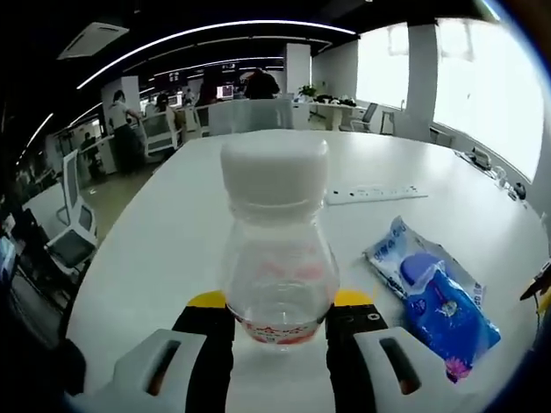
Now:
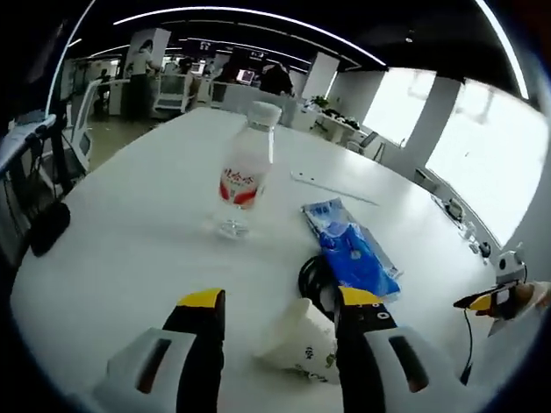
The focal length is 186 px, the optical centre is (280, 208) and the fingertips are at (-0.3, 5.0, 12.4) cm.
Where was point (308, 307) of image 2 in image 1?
out of view
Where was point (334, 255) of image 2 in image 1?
[427, 321]
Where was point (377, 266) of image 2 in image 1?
[476, 313]
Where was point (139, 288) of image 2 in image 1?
out of view
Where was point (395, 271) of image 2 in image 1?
[479, 289]
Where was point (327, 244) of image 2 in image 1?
[416, 309]
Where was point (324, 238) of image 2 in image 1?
[410, 301]
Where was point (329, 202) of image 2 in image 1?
[392, 230]
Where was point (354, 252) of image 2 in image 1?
[447, 304]
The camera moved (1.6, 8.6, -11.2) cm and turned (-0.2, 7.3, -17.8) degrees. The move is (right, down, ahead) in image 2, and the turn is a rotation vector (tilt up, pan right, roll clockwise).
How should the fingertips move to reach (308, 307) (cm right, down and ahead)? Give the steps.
In image 1: out of view, so can't triangulate
Depth ≈ 12.6 cm
Right of the camera ≈ 2.1 cm
Down from the camera ≈ 7.6 cm
Offset = (right, down, depth) - fingertips = (2.1, 7.6, 12.6) - (-0.3, 5.0, 12.4) = (2.4, 2.6, 0.2) cm
Between the fingers? no
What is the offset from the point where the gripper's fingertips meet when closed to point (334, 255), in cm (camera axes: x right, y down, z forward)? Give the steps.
In image 1: (427, 321)
Lens distortion: too large to triangulate
Depth ≈ 23.9 cm
Right of the camera ≈ 7.4 cm
Down from the camera ≈ 6.4 cm
Offset = (right, down, depth) - fingertips = (7.4, 6.4, 23.9) - (-0.3, 5.0, 12.4) = (7.7, 1.4, 11.5) cm
Between the fingers? no
